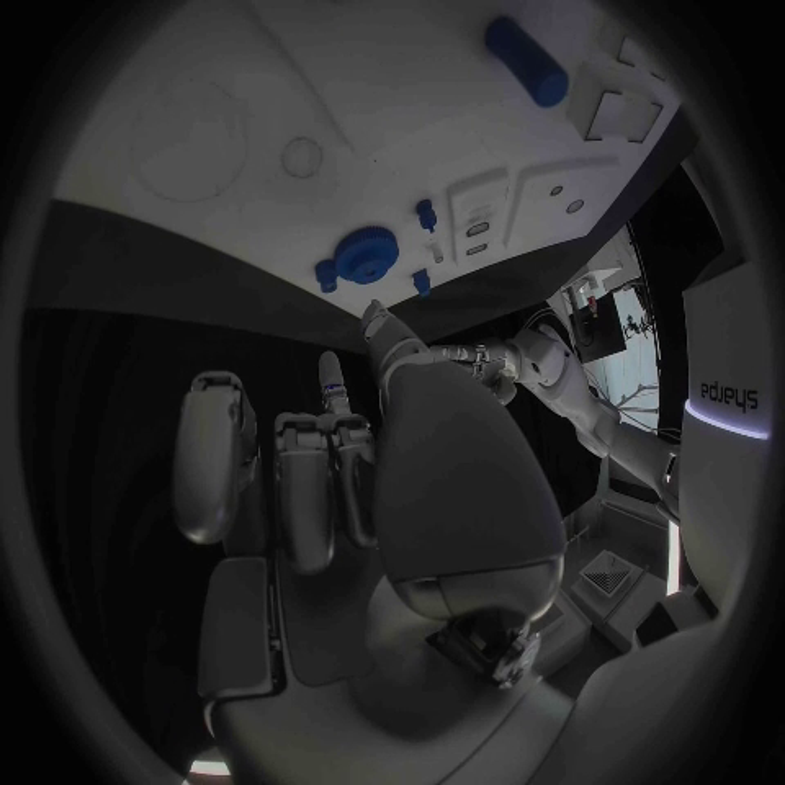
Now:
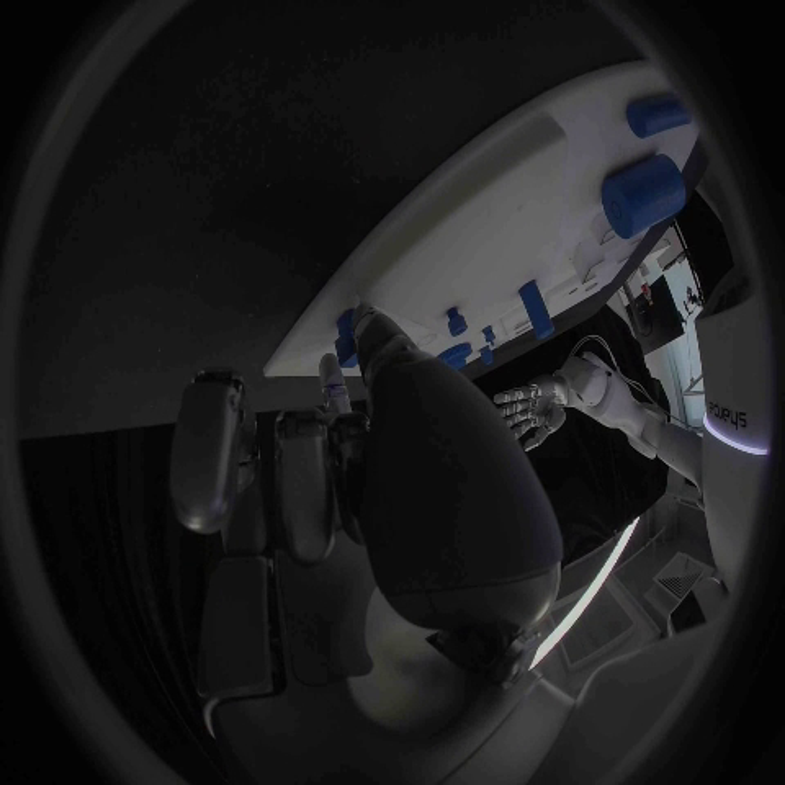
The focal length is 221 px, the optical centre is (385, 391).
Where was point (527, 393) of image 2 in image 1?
[472, 354]
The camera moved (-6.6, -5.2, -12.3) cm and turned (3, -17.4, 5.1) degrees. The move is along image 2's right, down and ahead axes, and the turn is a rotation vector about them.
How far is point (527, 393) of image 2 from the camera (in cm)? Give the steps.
Same point in image 1: (472, 354)
Lens distortion: too large to triangulate
Estimated depth ≈ 45.1 cm
